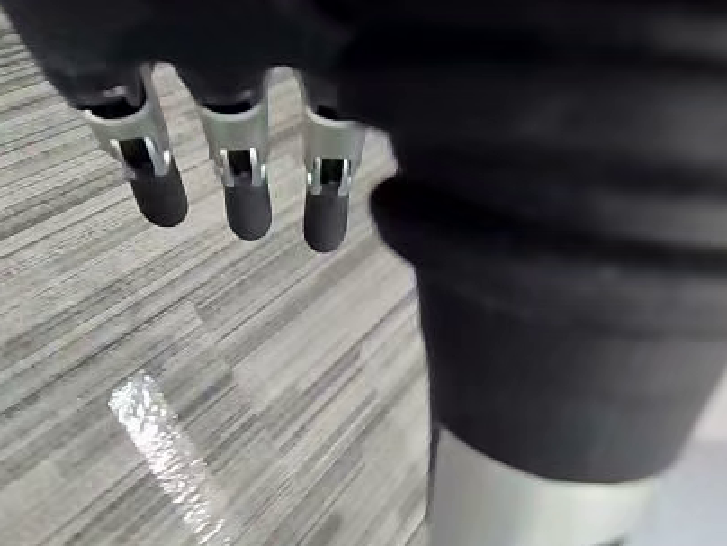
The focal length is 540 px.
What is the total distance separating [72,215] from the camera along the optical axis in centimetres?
53.5

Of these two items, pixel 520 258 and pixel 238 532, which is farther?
pixel 238 532

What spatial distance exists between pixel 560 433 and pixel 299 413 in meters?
0.669

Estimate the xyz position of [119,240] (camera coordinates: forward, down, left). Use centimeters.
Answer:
(56.8, -3.4, 26.1)

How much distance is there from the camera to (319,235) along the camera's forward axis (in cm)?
16.3

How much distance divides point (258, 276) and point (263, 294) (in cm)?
2.4

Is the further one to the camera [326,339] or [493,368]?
[326,339]

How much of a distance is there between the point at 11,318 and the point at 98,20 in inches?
19.61

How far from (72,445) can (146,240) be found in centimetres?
22.8

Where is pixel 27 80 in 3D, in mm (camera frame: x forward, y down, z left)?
(521, -184, 323)

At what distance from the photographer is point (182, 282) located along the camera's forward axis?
2.021ft

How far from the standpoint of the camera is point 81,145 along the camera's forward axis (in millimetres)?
552

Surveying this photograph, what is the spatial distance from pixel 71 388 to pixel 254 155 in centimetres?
44.6

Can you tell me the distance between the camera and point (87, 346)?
0.527 m

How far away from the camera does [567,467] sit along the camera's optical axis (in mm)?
79

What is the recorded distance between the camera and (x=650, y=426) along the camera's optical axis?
0.071 metres

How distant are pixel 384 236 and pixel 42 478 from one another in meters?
0.543

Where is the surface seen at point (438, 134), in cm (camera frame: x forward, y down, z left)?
(6.4, -1.5, -0.8)

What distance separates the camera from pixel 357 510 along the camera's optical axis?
2.493ft

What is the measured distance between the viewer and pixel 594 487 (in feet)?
0.262

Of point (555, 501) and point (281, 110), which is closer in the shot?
point (555, 501)

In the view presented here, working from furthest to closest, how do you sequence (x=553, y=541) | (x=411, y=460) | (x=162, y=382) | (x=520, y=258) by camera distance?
1. (x=411, y=460)
2. (x=162, y=382)
3. (x=553, y=541)
4. (x=520, y=258)

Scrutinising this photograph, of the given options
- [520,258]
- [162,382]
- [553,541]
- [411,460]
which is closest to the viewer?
[520,258]
